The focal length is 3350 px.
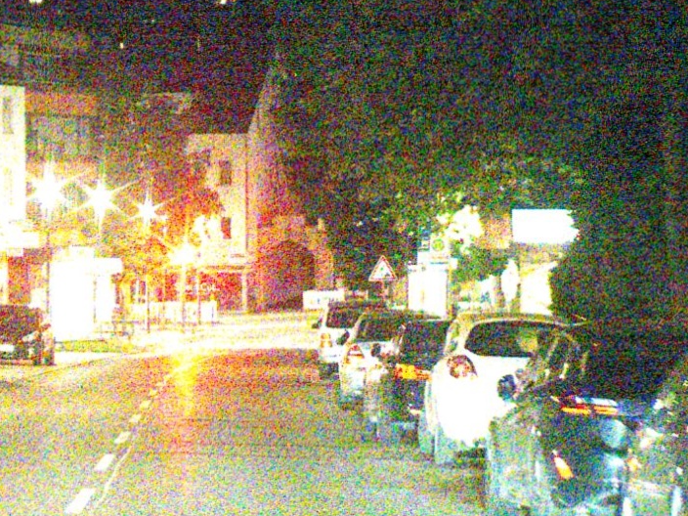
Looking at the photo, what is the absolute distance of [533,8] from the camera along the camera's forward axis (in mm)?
36758

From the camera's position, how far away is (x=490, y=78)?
4164 cm

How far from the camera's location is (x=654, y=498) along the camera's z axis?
19672 millimetres

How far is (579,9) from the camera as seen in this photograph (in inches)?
1451
